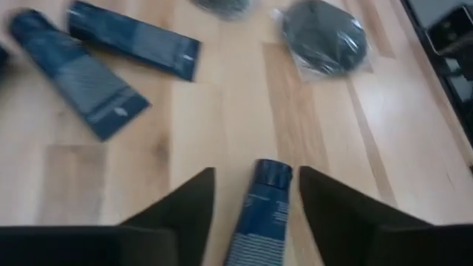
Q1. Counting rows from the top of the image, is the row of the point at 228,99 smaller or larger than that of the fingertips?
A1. Smaller.

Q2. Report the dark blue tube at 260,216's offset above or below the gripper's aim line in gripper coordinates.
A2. Down: 2.3 in.

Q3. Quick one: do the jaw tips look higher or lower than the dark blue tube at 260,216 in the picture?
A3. Higher.

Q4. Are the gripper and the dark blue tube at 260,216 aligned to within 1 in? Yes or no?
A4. No.

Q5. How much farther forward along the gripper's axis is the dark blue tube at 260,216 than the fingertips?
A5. 1.7 in.

